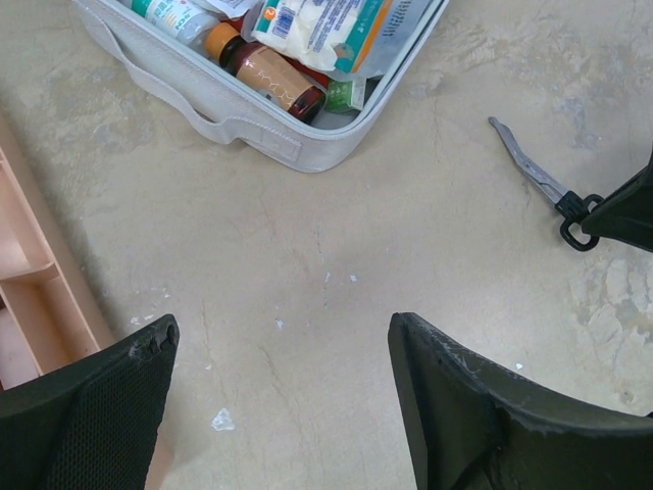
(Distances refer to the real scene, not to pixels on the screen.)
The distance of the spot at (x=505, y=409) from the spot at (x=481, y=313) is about 32.6 centimetres.
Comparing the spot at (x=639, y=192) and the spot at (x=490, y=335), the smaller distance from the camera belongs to the spot at (x=639, y=192).
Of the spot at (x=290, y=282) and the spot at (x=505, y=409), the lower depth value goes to the spot at (x=505, y=409).
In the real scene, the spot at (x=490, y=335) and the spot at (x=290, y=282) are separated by 18.0 centimetres, point to point.
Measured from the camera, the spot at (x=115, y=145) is 34.8 centimetres away.
